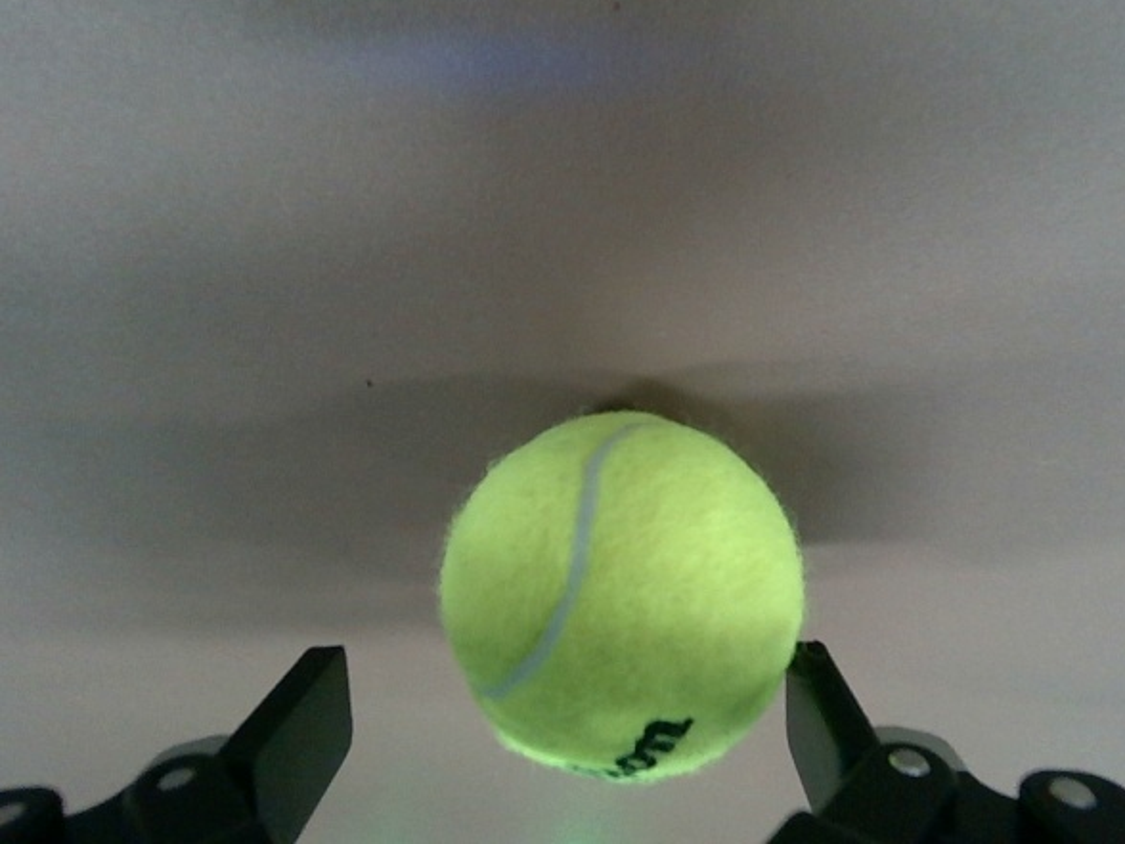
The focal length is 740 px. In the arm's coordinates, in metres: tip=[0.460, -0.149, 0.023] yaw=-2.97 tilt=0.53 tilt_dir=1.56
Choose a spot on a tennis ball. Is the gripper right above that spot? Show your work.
Tennis ball: pixel (622, 580)
Where the gripper would land: (585, 551)
Offset right in the picture ≈ 0.014 m
Offset up in the picture ≈ 0.054 m, ignoring height (the point only appears below the landing spot because of the viewpoint)
Picture right, in the arm's axes = (cos(yaw), sin(yaw)) = (cos(-2.97), sin(-2.97)) = (-0.985, -0.171)
Picture up, in the arm's axes = (-sin(yaw), cos(yaw)) = (0.171, -0.985)
Move = offset right · picture right + offset up · picture up = 0.014 · (-0.985, -0.171) + 0.054 · (0.171, -0.985) = (-0.005, -0.056) m
New position = tip + move = (0.460, -0.149) + (-0.005, -0.056) = (0.455, -0.205) m
Distance to move = √((-0.005)² + (-0.056)²) = 0.056 m
Lined up (within 0.02 m)? 0.056 ≥ 0.02, so no
